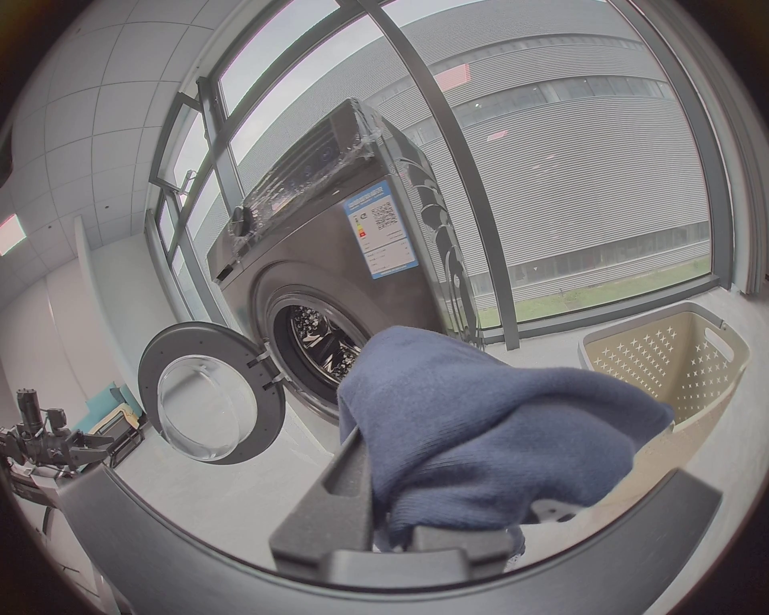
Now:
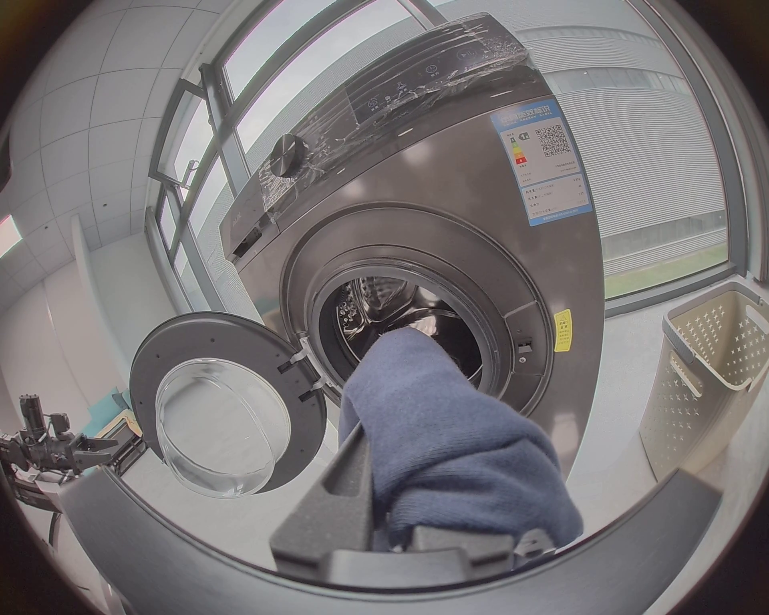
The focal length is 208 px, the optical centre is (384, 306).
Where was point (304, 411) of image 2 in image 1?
[267, 397]
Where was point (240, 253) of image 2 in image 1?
[221, 278]
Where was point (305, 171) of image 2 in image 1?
[251, 234]
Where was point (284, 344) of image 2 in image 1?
[253, 347]
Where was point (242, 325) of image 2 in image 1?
[221, 331]
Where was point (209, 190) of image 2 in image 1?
[204, 199]
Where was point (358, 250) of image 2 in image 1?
[288, 287]
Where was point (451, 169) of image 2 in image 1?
[325, 242]
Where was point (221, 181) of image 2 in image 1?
[215, 192]
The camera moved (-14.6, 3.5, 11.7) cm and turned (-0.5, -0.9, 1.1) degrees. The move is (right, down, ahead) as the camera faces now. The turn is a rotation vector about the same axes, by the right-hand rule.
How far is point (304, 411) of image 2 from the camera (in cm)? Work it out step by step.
Match in image 1: (267, 397)
Lens distortion: too large to triangulate
Depth ≈ 39.4 cm
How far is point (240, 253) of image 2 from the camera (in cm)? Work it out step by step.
Match in image 1: (221, 278)
Lens distortion: too large to triangulate
Depth ≈ 36.5 cm
